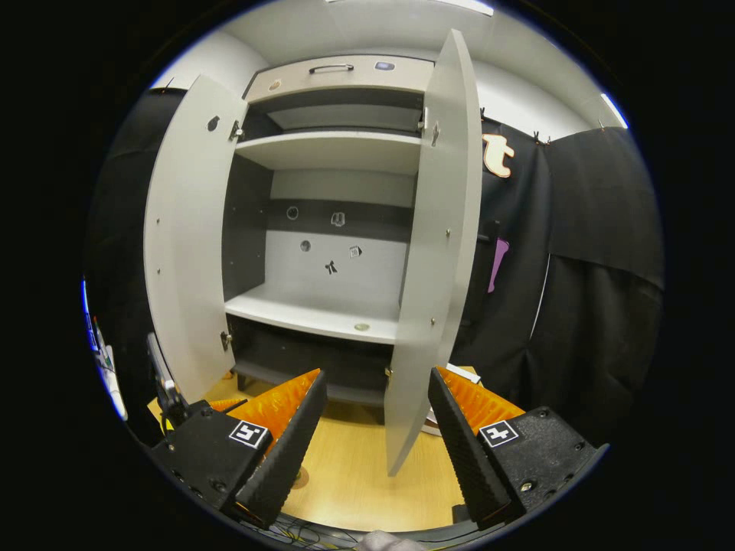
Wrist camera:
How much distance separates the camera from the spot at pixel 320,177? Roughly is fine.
~0.67 meters

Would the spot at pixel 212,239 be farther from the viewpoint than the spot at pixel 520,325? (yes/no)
No

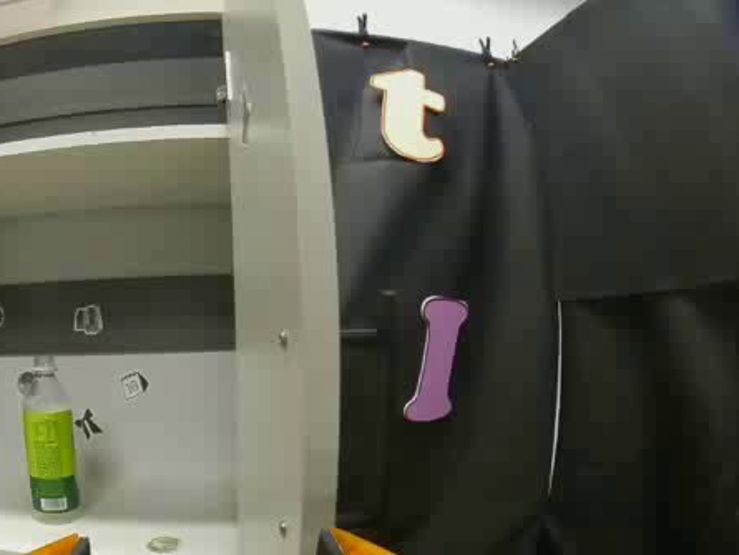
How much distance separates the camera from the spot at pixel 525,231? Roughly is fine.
~1.20 meters

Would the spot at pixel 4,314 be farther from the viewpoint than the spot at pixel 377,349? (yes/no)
No

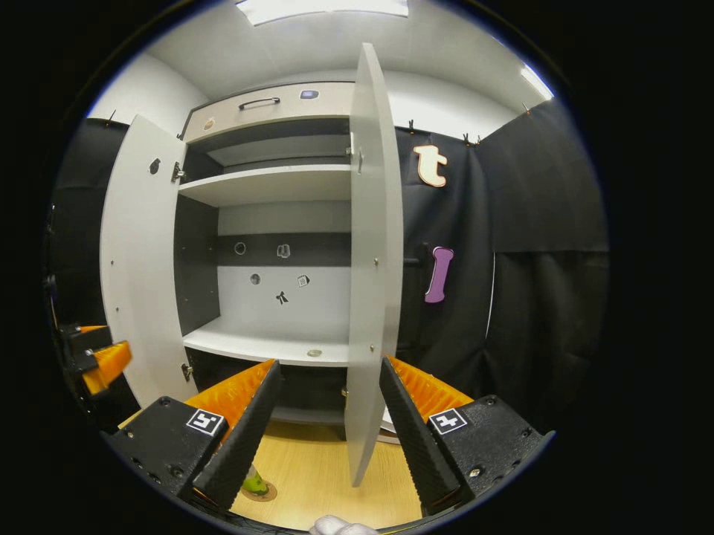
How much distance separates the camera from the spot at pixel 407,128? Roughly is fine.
~0.95 meters

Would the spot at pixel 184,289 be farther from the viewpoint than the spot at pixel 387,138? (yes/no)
Yes

